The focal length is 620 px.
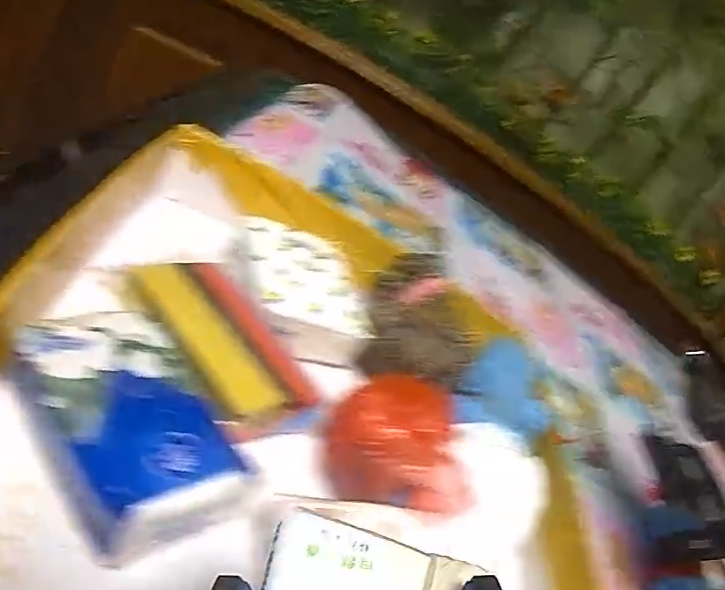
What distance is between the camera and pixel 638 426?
494mm

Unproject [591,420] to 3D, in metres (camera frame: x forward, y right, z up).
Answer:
(0.437, 0.174, -0.089)

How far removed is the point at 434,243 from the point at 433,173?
22.4 cm

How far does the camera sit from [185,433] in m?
0.165

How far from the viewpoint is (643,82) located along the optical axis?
4.326 ft

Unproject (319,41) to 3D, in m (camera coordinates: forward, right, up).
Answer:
(1.241, -0.088, 0.547)

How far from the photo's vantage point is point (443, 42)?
1.314 m

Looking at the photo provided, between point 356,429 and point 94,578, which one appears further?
point 356,429

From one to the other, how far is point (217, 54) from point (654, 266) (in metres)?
1.156

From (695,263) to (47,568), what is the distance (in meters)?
1.653

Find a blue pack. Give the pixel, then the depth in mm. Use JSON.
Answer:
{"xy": [147, 452], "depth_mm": 152}

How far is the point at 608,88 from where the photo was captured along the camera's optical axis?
4.386 ft

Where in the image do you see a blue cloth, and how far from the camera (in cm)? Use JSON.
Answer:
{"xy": [501, 371], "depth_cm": 28.7}

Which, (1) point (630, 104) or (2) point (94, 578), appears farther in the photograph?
(1) point (630, 104)

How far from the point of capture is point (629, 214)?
1.454 meters

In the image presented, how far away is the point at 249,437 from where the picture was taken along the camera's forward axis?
205mm

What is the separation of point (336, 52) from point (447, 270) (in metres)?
0.916

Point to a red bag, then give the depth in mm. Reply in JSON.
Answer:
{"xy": [395, 428], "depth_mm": 217}

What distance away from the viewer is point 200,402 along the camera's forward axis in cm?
17.9

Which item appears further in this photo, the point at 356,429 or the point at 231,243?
the point at 231,243

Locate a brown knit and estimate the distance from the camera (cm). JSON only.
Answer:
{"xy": [420, 322], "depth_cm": 28.2}
